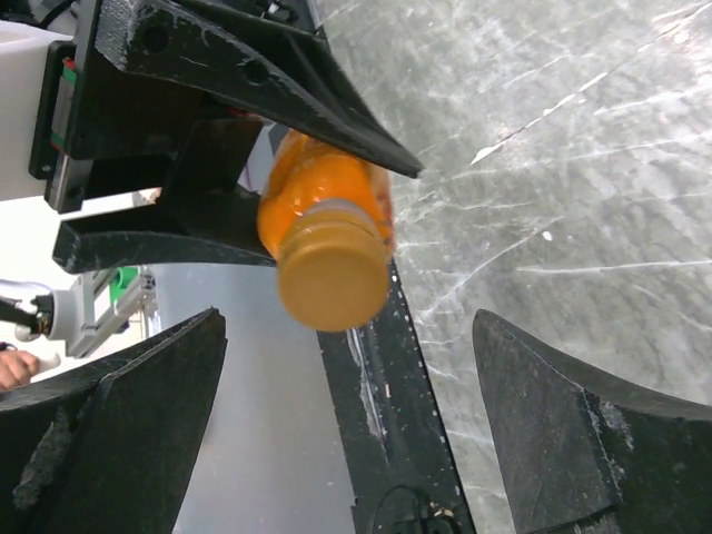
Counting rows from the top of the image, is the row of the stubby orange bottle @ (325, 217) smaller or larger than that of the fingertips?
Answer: smaller
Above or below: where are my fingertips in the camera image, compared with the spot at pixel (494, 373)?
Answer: above
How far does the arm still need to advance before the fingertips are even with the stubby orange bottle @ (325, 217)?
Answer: 0.031 metres
